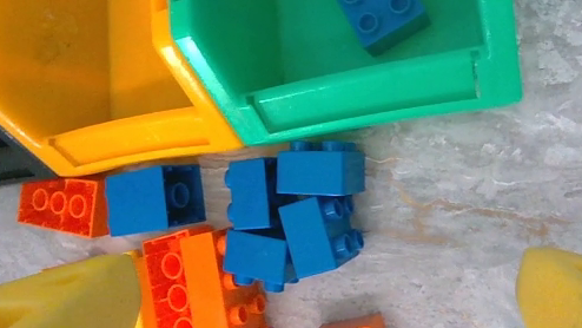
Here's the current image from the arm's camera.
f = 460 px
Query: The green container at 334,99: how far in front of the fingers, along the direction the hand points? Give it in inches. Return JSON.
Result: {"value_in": 4.0}
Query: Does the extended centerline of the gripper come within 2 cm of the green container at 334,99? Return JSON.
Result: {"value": true}
